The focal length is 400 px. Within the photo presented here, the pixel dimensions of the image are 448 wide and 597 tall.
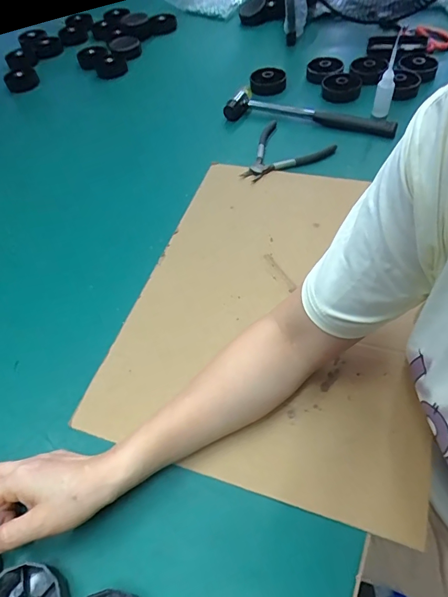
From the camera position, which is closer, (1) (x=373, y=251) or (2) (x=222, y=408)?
(1) (x=373, y=251)

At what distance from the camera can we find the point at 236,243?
522mm

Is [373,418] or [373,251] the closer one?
[373,251]

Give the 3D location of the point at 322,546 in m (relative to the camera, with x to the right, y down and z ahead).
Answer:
(0.081, 0.204, 0.328)

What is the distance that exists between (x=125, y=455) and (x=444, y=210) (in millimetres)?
301

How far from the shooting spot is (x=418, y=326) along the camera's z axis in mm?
296

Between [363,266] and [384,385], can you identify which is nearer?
[363,266]

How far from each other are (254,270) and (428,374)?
10.18 inches

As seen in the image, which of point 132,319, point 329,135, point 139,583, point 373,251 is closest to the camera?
point 373,251

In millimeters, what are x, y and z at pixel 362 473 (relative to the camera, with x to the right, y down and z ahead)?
(123, 156, 353)

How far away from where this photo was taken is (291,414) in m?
0.391

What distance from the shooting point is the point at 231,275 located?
49.7 cm

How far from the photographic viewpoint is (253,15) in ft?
2.783

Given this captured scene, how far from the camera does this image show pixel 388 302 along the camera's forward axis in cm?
30.6

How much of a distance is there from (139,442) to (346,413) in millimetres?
196

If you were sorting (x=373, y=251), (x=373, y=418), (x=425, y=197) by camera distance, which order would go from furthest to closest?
(x=373, y=418), (x=373, y=251), (x=425, y=197)

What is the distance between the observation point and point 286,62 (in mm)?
786

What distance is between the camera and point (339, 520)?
0.335m

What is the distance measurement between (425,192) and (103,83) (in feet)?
2.106

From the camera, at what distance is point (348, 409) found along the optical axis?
0.386 metres

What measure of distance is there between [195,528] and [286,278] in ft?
0.927

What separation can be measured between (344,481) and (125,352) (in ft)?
0.847

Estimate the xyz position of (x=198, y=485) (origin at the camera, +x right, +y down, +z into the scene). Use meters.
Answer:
(-0.023, 0.169, 0.359)
